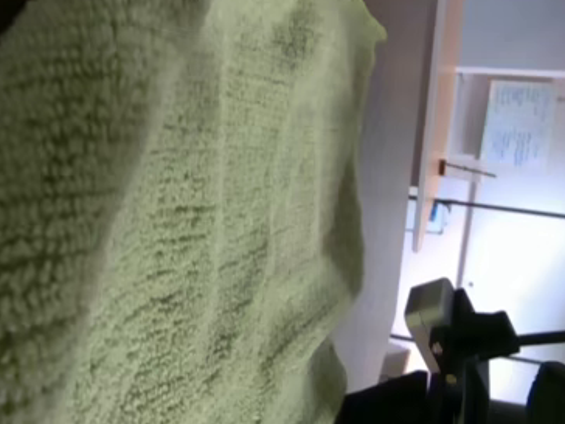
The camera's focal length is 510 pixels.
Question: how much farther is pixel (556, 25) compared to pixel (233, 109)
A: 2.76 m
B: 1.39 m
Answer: A

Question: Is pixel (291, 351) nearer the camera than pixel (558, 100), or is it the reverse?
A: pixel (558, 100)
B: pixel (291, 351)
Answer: B

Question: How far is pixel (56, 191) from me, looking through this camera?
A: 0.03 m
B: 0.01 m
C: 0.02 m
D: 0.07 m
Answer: D

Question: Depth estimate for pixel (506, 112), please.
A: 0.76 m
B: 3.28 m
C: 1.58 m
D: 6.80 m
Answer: B

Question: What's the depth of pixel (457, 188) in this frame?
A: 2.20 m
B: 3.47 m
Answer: B

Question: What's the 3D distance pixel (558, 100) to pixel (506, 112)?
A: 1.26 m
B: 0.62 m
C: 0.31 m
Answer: C

